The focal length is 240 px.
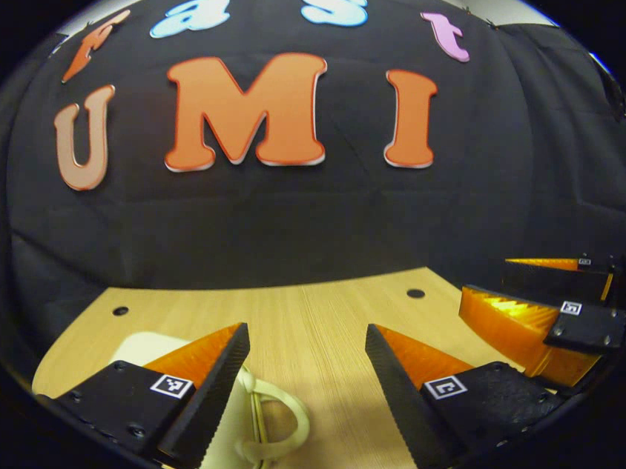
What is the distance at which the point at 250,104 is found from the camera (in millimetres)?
447

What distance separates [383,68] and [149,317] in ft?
3.470

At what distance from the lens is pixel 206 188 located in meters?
0.522

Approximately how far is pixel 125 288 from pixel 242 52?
893mm

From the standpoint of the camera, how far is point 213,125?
1.473 ft

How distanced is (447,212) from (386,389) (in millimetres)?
776

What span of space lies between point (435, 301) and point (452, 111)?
0.683 m

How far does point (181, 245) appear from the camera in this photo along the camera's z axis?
0.578 metres

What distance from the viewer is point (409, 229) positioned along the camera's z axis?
71.2cm

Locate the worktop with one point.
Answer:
[317, 327]

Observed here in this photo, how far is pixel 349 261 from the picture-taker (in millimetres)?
709

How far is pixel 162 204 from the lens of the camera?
51.3cm

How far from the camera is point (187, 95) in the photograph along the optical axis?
0.401 meters

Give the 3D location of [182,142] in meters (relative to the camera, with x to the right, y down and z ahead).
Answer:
(-0.302, -0.239, 0.450)

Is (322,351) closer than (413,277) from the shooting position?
Yes

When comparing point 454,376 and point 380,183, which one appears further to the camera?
point 380,183

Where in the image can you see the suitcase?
(251, 430)

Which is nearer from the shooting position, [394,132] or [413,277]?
[394,132]

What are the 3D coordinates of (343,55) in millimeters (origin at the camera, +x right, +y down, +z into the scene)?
(80, -518, 440)
